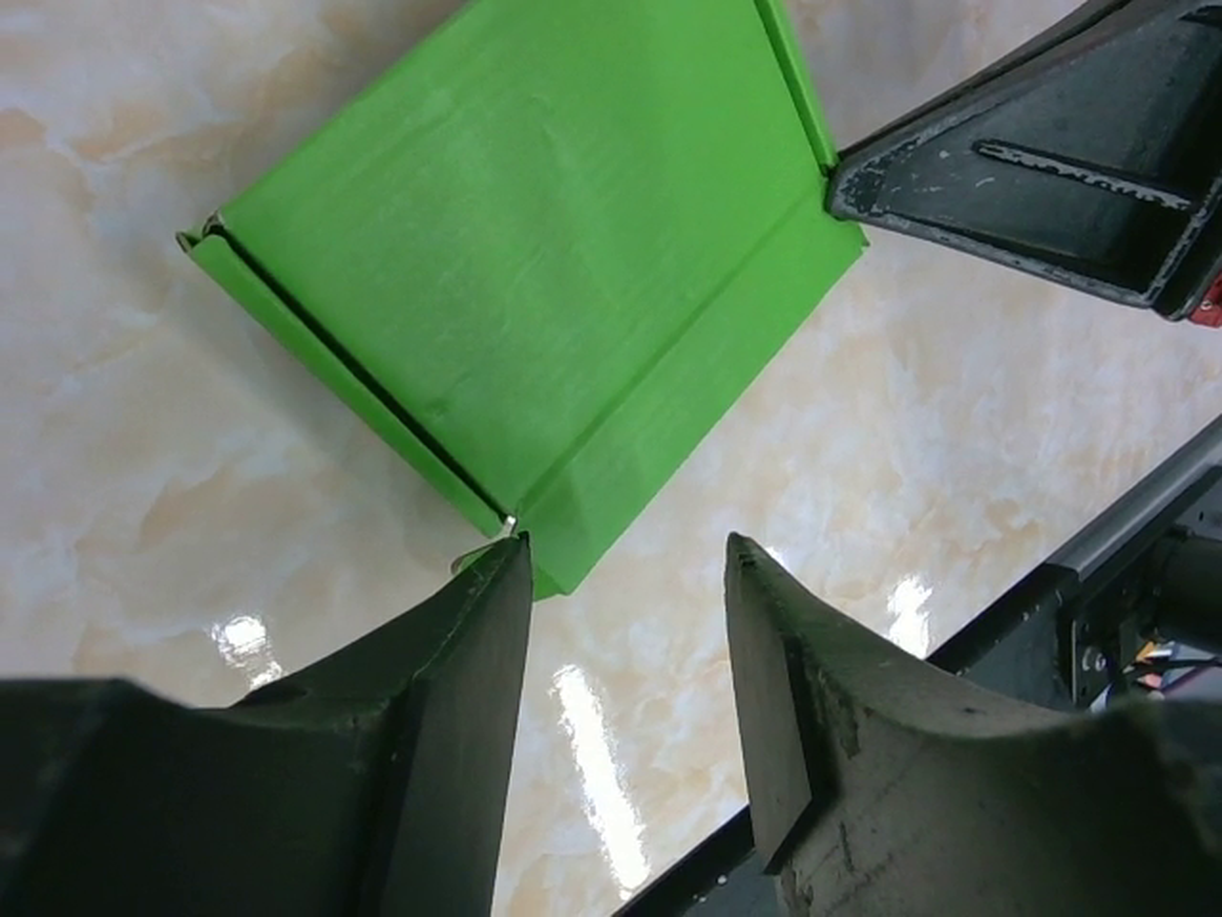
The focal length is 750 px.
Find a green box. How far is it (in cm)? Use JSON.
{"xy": [545, 249], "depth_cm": 14.8}
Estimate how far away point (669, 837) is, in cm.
25.1
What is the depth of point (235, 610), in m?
0.159
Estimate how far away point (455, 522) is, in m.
0.185
